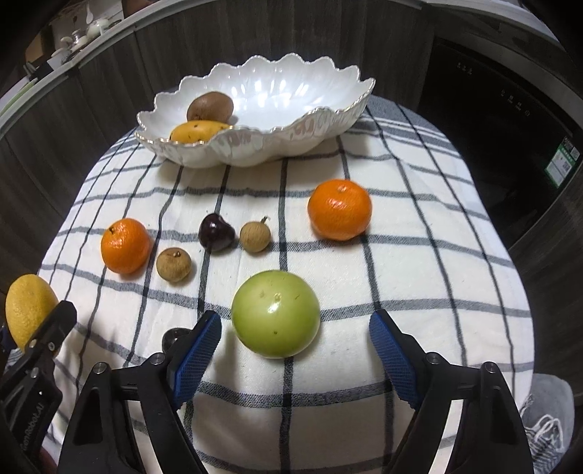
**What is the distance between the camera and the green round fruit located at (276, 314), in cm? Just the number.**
9.9

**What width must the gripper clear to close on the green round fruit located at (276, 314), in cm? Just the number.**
4.6

